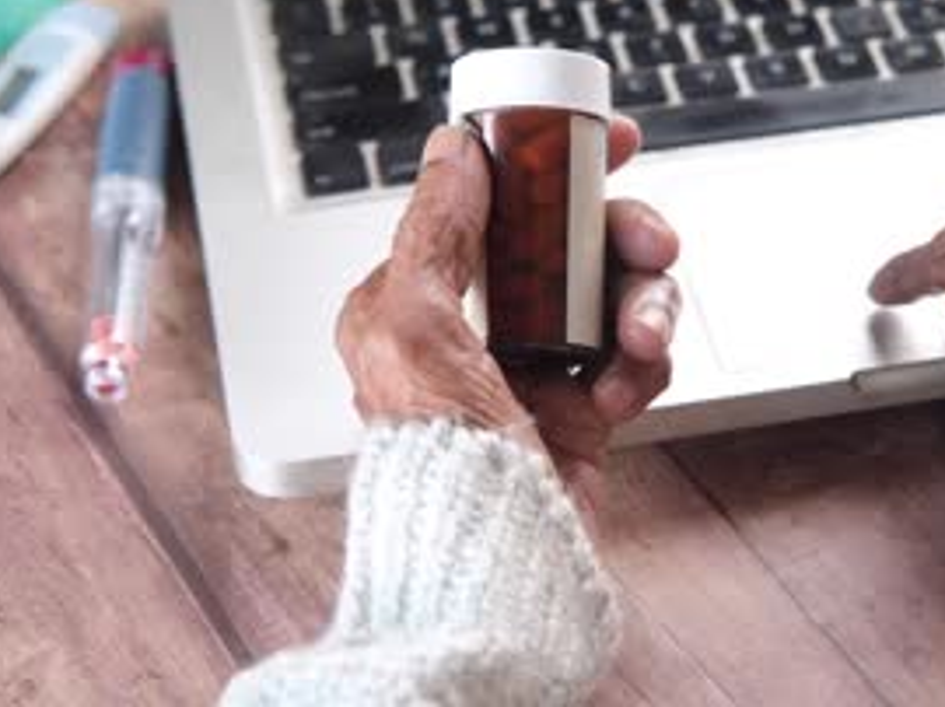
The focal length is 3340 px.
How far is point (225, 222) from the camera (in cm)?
85.4
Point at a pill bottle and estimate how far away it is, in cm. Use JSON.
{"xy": [540, 201], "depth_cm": 76.1}
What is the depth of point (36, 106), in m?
0.913
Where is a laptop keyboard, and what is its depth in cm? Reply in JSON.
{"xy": [792, 22], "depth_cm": 92.2}
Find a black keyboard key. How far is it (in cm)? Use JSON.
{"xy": [803, 110], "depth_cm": 89.5}
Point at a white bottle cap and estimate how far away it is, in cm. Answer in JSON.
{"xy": [530, 82], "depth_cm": 75.5}
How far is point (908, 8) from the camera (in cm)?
93.2
